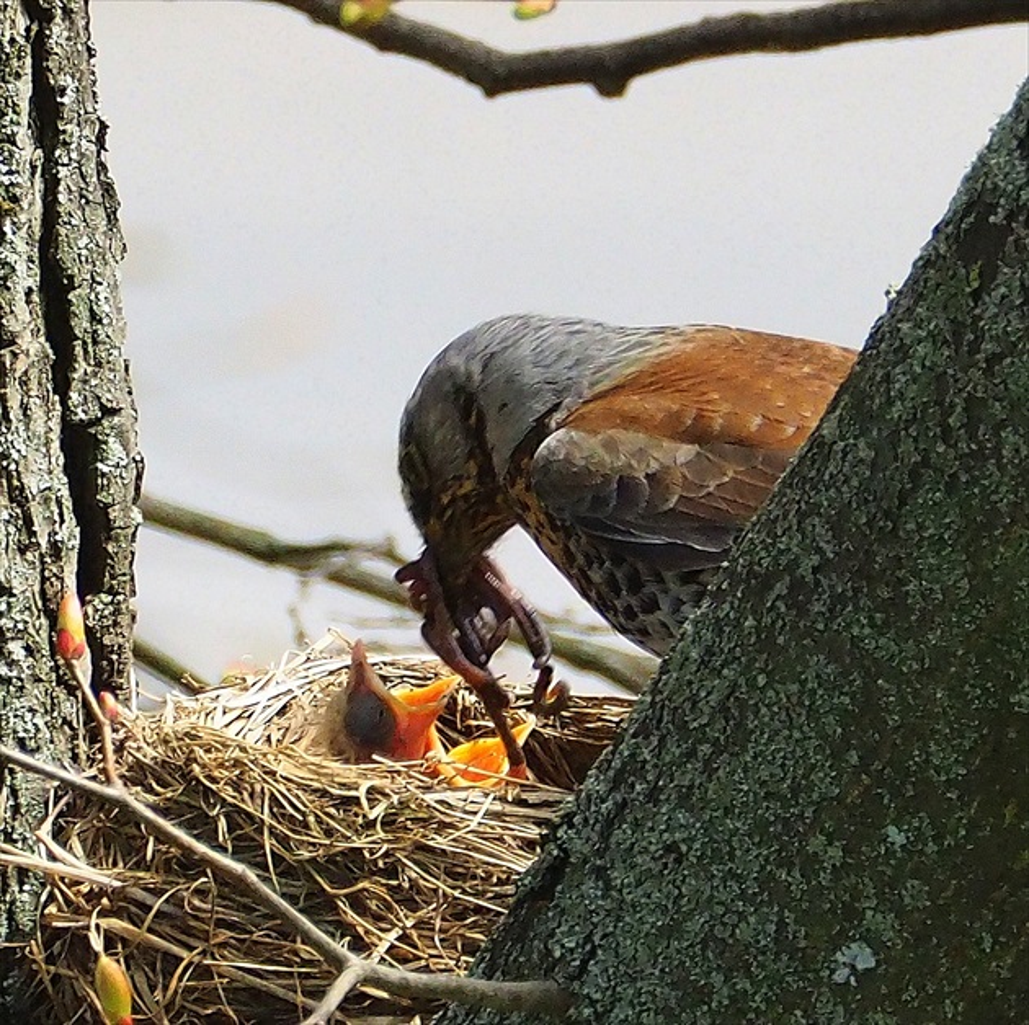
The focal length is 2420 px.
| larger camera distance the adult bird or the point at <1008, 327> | adult bird |
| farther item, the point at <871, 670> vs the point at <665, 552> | point at <665, 552> |
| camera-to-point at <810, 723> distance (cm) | 38.2 |
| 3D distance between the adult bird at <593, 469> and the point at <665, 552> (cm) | 2.9 |
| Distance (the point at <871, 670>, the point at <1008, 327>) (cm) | 5.7 |
